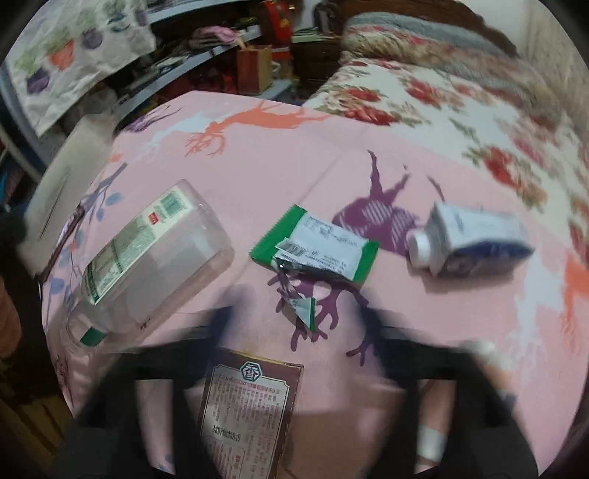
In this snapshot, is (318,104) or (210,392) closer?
(210,392)

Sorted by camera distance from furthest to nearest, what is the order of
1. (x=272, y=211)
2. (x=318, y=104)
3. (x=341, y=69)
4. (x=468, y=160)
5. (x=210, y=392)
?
(x=341, y=69)
(x=318, y=104)
(x=468, y=160)
(x=272, y=211)
(x=210, y=392)

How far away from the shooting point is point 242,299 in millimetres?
171

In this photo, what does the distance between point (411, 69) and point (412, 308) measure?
3.435ft

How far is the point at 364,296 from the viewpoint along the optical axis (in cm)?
16.5

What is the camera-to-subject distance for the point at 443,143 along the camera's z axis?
1.219 feet

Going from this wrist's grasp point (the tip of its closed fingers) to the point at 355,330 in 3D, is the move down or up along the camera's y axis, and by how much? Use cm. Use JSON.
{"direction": "down", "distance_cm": 3.1}

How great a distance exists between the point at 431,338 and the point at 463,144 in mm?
460

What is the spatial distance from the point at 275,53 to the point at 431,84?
133.3cm

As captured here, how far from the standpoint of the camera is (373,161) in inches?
10.02

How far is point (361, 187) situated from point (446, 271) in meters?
0.124

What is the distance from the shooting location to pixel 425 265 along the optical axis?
0.164 meters

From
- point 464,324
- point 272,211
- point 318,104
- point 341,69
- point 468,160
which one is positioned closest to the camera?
point 464,324

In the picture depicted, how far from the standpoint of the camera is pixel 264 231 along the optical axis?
0.205m

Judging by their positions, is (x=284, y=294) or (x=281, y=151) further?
(x=281, y=151)

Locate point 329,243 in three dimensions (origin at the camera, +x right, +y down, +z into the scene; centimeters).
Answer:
(2.9, 0.5, 18.6)

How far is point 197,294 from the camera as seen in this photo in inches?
6.89

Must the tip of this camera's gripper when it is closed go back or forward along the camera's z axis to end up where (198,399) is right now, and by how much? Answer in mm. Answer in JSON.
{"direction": "back", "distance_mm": 21}

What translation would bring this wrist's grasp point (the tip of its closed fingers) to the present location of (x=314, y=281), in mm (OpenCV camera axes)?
(15, -2, 46)

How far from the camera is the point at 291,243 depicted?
190mm

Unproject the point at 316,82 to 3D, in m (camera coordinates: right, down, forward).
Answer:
(0.170, -1.183, 1.446)

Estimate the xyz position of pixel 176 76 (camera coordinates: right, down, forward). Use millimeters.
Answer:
(-600, -820, 829)

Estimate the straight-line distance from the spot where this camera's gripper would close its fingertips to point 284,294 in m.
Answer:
0.043

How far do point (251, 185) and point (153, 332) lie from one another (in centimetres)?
18.1

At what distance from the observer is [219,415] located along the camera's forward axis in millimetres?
103

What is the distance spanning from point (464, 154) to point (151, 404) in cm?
61.3
